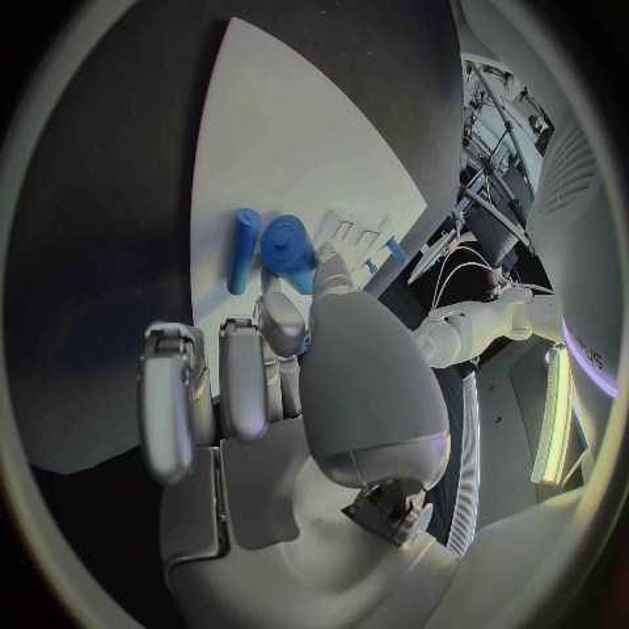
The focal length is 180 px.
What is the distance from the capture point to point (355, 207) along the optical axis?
16.0cm

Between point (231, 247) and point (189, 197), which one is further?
point (231, 247)

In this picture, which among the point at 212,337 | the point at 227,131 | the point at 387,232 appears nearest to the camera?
the point at 227,131

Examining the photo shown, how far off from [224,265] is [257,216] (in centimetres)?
3.9

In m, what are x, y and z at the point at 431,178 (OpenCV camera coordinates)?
(0.203, -0.179, 0.217)

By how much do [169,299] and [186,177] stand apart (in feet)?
0.24

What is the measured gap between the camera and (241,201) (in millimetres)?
91

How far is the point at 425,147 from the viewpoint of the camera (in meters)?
0.15

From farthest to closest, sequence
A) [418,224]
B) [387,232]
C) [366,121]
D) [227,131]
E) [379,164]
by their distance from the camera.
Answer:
[418,224]
[387,232]
[379,164]
[366,121]
[227,131]

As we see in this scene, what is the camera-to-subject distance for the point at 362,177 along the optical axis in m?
0.13

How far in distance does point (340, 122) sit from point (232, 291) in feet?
0.40

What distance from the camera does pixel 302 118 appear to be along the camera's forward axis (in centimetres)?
7.4

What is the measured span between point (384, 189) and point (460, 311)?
0.31 m

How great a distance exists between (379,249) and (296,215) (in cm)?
19.3

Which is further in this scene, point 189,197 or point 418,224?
point 418,224

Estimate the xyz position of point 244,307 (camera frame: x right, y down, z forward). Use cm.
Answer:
(-6.3, -0.5, 16.6)

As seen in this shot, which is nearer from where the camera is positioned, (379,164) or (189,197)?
(189,197)

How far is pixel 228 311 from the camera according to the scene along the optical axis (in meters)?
0.15

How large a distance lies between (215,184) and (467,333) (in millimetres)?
443

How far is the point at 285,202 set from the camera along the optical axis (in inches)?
4.36

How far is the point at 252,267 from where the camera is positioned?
137 mm

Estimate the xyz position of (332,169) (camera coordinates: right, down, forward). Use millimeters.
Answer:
(17, -84, 112)

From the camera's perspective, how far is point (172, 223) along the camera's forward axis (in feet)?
0.24
